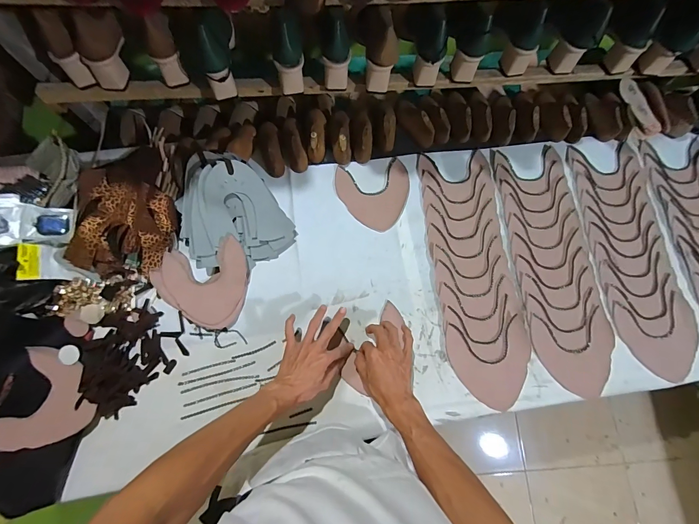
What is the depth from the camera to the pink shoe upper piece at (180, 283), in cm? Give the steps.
Opposite edges: (149, 279), (249, 279)
True size parallel to the image plane ~ 19.8 cm
Apparent size = 249 - 149 = 100 px
Focal length ~ 330 px
Distance from the camera = focal length * true size / apparent size = 330 * 19.8 / 100 = 65.3 cm
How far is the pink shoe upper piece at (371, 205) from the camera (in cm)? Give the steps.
Opposite edges: (334, 188), (409, 188)
True size parallel to the image plane ~ 16.8 cm
Apparent size = 409 - 334 = 75 px
Distance from the camera = focal length * true size / apparent size = 330 * 16.8 / 75 = 73.9 cm
